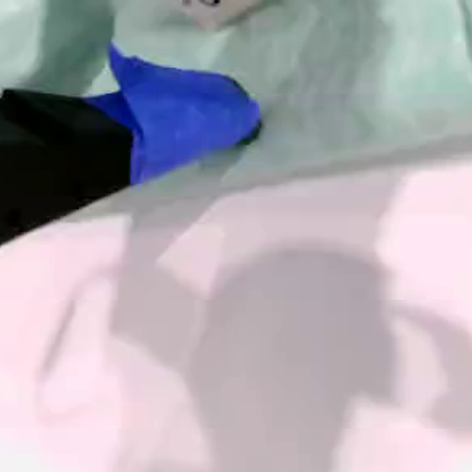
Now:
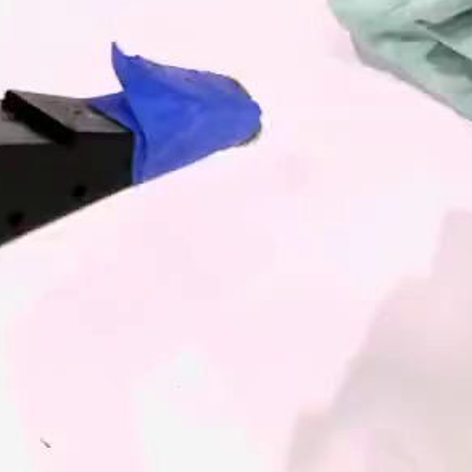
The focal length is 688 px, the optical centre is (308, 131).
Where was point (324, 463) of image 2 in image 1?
out of view
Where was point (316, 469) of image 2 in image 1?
out of view
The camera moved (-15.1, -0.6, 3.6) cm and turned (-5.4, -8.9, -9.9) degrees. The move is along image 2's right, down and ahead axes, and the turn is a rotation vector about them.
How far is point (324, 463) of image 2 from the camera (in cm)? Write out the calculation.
In image 1: out of view, so can't triangulate
Depth ~ 20.8 cm
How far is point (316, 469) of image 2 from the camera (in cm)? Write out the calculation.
In image 1: out of view, so can't triangulate
Depth ~ 20.9 cm
